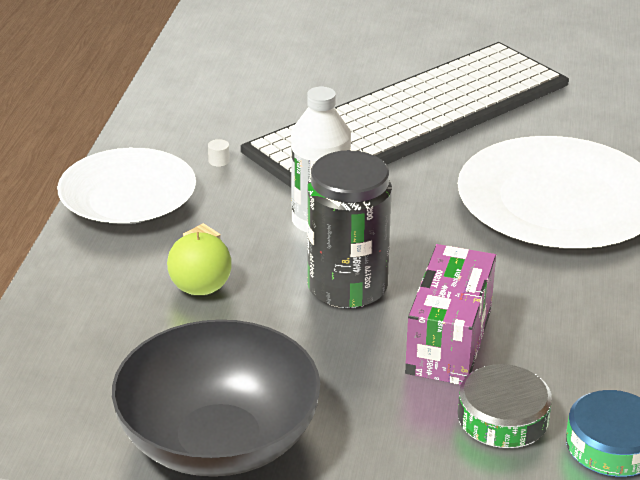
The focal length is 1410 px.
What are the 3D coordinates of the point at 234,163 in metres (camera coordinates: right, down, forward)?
(-0.102, -0.091, 1.680)

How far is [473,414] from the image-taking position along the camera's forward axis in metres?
1.276

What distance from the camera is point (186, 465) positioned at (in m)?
1.198

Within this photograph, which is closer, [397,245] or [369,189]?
[369,189]

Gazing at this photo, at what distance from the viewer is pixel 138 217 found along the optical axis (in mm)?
1579

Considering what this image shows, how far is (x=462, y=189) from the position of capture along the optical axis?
1610 millimetres

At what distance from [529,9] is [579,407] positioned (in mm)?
889

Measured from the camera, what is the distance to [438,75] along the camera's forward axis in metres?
1.826

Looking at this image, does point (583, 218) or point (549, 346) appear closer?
point (549, 346)

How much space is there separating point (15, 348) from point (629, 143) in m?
0.788

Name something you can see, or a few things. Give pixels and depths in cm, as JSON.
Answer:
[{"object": "bowl", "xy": [216, 396], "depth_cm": 133.3}]

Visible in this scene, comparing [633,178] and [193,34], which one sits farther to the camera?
[193,34]

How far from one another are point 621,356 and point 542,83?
529 mm

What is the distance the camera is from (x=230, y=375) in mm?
1342

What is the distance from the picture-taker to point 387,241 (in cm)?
143.0

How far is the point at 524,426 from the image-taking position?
4.158 ft

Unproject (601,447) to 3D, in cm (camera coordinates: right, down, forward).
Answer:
(24.8, 18.3, 124.0)

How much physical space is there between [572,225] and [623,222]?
0.056 meters
